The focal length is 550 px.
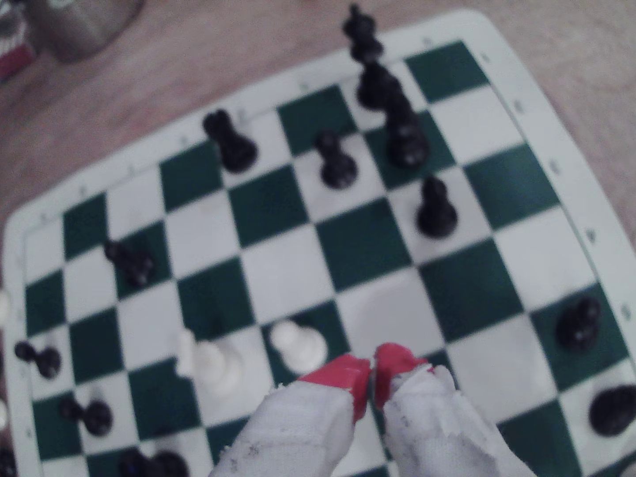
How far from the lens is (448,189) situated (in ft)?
0.802

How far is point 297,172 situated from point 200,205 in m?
0.054

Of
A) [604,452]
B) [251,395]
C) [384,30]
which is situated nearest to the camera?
[604,452]

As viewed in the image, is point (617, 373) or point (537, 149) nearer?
point (617, 373)

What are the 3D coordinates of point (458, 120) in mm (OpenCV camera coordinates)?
(70, -59, 260)

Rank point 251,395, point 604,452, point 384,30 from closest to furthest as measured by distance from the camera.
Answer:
point 604,452 < point 251,395 < point 384,30

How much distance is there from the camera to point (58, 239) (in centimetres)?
29.8

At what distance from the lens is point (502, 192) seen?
236 millimetres

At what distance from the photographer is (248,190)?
10.77 inches

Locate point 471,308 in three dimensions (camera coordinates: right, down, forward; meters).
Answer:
(0.064, 0.029, 0.217)

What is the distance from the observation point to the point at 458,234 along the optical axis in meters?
0.233

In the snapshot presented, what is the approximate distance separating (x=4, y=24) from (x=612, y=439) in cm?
59.7

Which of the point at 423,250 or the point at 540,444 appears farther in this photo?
the point at 423,250

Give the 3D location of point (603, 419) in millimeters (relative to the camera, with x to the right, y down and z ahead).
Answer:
(109, 69, 171)

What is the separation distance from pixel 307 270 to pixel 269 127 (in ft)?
0.290

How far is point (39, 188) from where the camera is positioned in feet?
1.074

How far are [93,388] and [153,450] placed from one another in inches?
1.94

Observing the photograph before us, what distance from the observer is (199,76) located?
1.073 ft

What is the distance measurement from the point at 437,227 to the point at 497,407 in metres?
0.081

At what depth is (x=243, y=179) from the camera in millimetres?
278

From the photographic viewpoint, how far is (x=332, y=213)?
255 millimetres

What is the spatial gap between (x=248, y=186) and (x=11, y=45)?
1.059ft

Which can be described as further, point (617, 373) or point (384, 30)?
point (384, 30)
